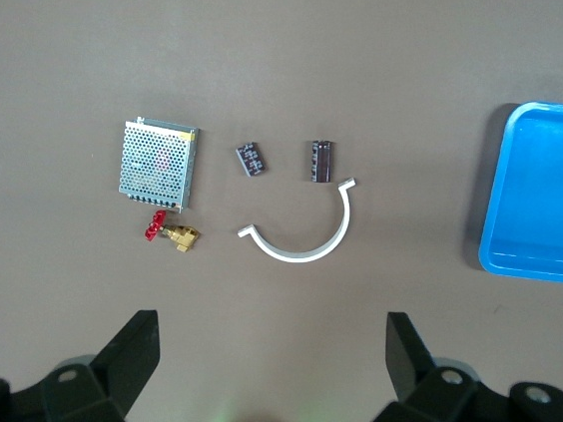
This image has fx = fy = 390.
**Question:** How far left or right of the fingertips is the dark brown cylindrical capacitor? Roughly is fine. Write numbers in words.
**Answer:** five centimetres to the right

**Question:** Looking down the gripper's axis, how far ahead of the tips is the dark brown cylindrical capacitor? Roughly is fine. Write numbers in words.
**Answer:** forty-two centimetres

**Question:** Find the gripper-frame vertical offset from the pointing axis to the dark brown cylindrical capacitor. Roughly is fine. Write numbers in words.
**Answer:** eight centimetres up

